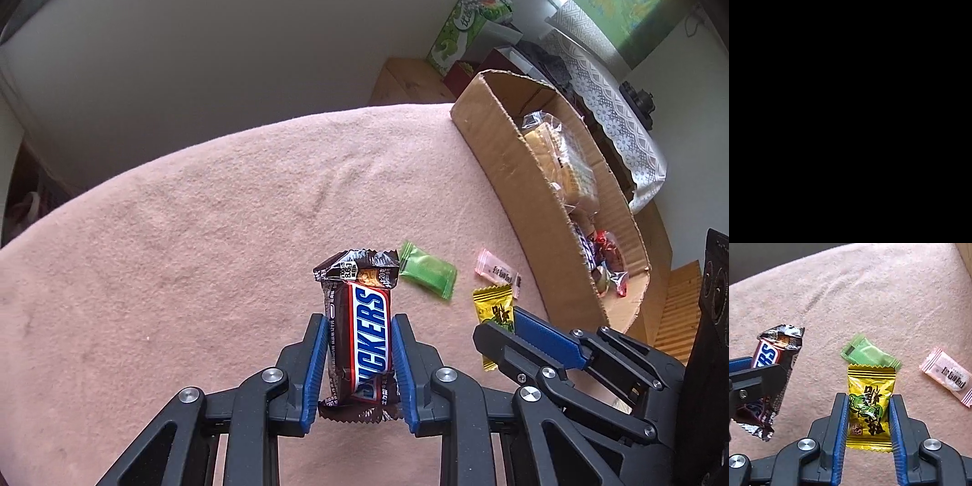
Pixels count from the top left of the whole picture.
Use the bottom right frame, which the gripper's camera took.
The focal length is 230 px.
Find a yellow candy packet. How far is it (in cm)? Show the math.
Location: (869, 405)
Opposite edges: (867, 449), (872, 366)
Size in the image = sqrt((872 - 867)^2 + (449 - 366)^2) = 83 px
Real size ≈ 4.5 cm
Distance from the camera = focal length * real size / size in the image = 230 * 4.5 / 83 = 12.5 cm
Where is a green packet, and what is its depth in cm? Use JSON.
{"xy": [868, 356], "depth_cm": 18.0}
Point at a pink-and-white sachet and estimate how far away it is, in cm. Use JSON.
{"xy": [952, 376], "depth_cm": 15.9}
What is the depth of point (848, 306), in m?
0.207
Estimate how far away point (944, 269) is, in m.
0.202
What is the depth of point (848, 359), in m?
0.182
